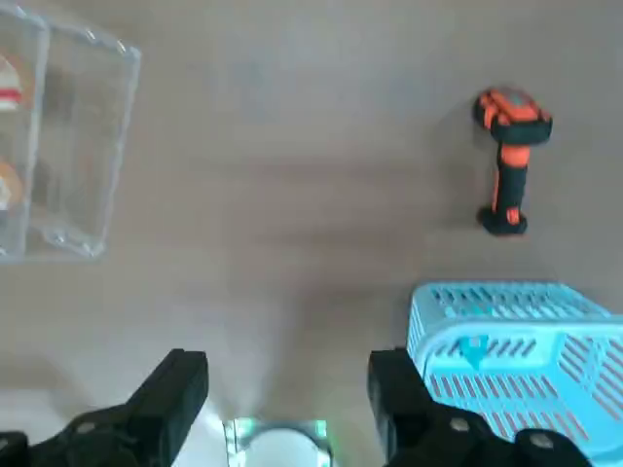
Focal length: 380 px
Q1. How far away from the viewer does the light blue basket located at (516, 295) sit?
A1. 55.8 cm

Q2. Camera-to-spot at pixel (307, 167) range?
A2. 55.6 cm

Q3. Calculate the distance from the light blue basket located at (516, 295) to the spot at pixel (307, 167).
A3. 36.5 cm

